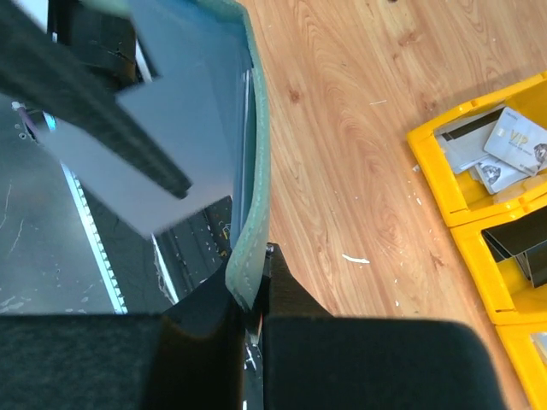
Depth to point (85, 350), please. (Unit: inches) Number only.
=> 1.2
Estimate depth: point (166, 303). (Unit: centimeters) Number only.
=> 40.7
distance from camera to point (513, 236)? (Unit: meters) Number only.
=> 0.415
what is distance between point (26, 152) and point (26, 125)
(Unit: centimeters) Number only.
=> 3.1
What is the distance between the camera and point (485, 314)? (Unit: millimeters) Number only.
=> 440
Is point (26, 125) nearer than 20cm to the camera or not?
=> No
